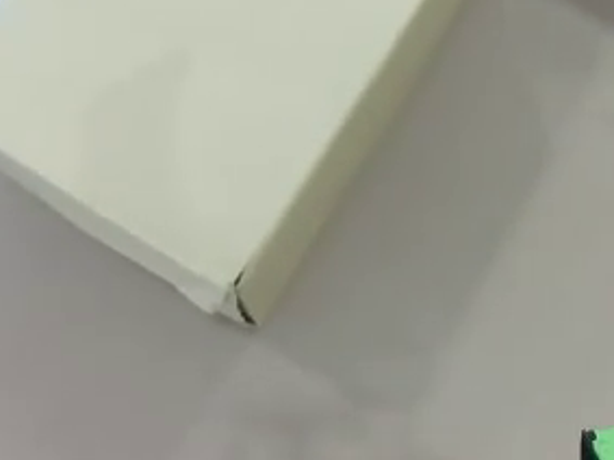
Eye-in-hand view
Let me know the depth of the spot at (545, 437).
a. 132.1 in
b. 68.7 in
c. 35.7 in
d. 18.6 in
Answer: d
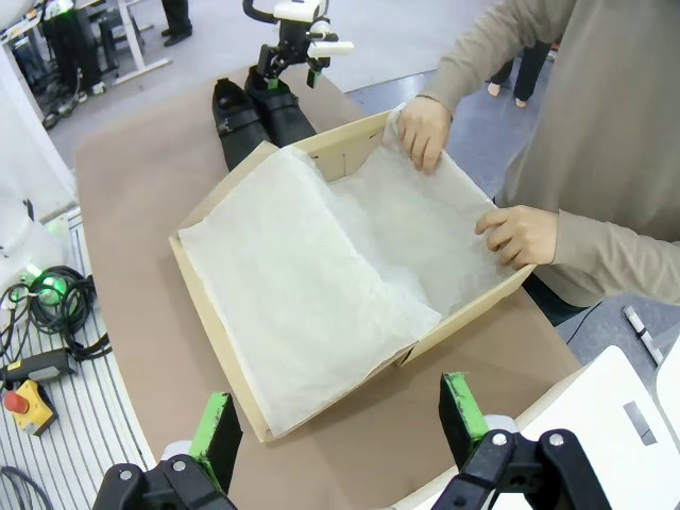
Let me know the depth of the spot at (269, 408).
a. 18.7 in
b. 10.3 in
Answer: a
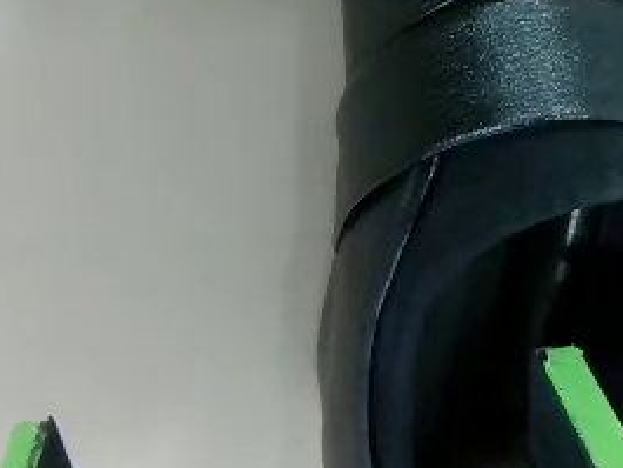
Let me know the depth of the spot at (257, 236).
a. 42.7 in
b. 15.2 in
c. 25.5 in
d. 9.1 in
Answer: d
